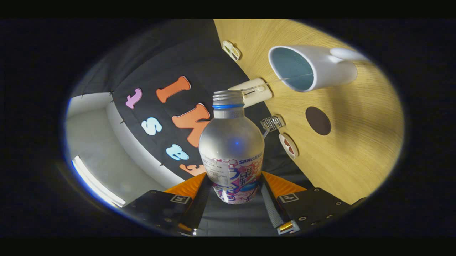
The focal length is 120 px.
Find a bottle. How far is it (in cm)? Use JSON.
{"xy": [232, 142], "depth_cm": 9.3}
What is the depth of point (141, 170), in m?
1.312
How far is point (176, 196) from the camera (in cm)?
7.5
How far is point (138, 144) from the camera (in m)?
1.074
